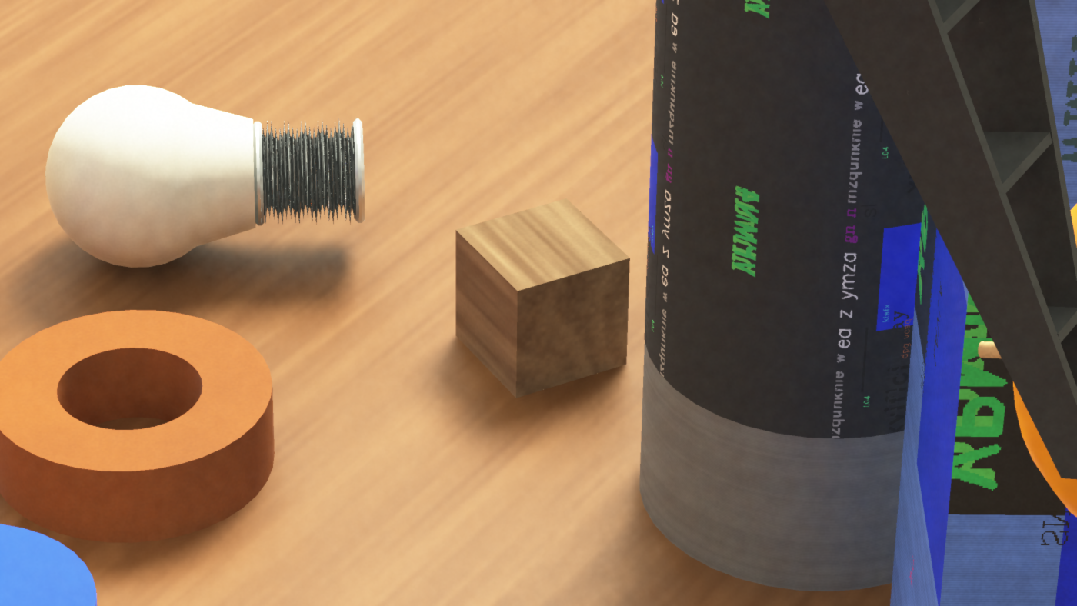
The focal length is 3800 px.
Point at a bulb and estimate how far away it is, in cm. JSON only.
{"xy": [188, 174], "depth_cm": 88.9}
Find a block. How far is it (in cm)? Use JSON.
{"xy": [541, 297], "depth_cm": 85.8}
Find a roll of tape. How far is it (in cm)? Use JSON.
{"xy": [135, 465], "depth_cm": 81.3}
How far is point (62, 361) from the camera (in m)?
0.845
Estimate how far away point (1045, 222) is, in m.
0.523
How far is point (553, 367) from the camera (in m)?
0.870
